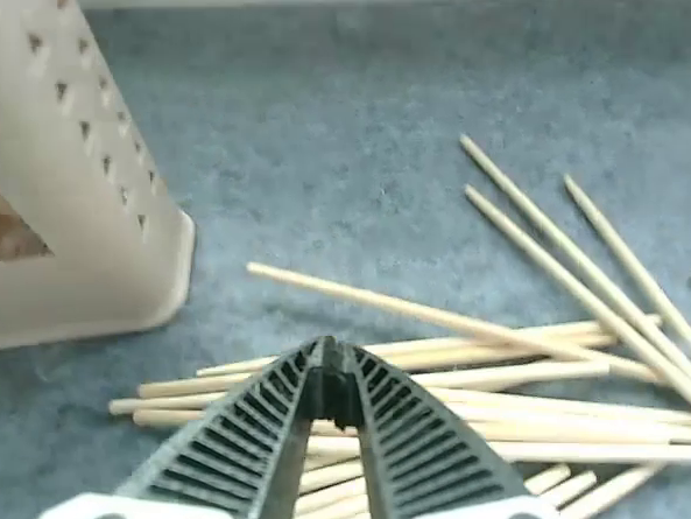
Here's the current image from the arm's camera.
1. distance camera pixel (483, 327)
0.208 m
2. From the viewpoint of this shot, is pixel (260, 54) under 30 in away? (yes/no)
yes
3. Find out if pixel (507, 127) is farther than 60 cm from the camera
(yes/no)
no
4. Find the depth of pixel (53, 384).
0.226 m
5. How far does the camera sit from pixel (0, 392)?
0.226 m
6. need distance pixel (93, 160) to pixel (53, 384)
0.100 m
